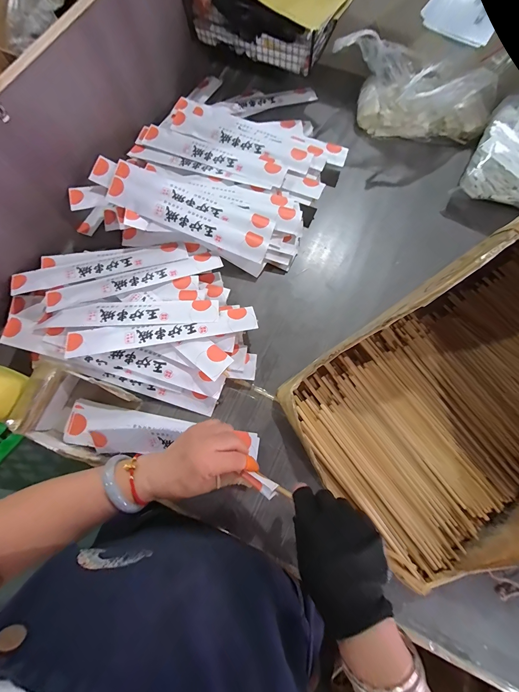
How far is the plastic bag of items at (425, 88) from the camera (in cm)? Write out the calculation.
Edges: (332, 49), (495, 101)
Real size ≈ 32.8 cm
Size in pixels = sqrt((495 - 332)^2 + (101 - 49)^2) = 171 px
Focal length ≈ 270 px
Depth = focal length * real size / size in pixels = 270 * 32.8 / 171 = 51.8 cm
